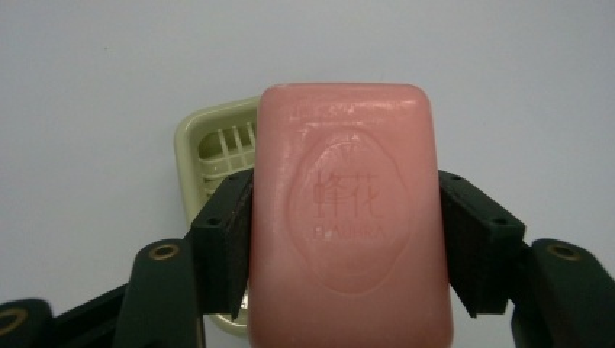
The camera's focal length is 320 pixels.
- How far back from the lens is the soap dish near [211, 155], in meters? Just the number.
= 0.185
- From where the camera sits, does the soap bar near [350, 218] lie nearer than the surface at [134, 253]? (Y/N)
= Y
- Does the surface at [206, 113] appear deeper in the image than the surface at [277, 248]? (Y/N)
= Y
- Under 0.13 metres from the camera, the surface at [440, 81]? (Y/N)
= N
